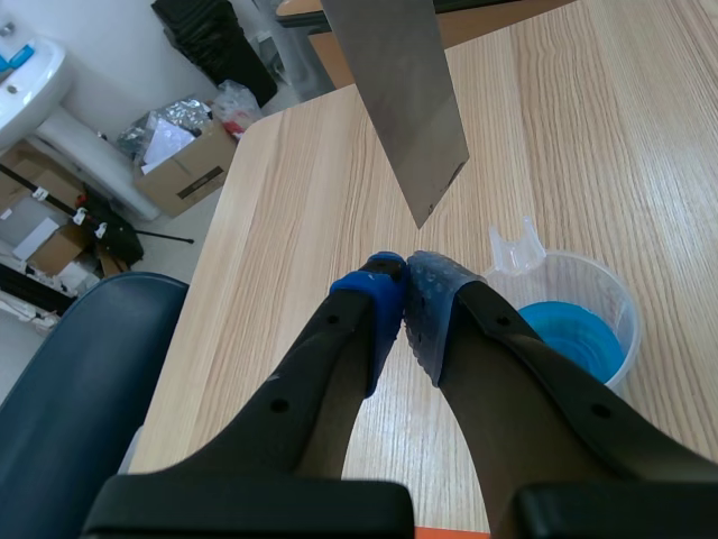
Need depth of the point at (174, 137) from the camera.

1.95 metres

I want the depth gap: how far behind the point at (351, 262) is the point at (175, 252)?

1.47 metres

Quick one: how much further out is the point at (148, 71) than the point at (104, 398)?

1.58 metres

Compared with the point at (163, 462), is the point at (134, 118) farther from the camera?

Yes

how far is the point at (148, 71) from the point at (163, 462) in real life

2.19 metres

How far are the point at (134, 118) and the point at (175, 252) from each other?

0.77 metres

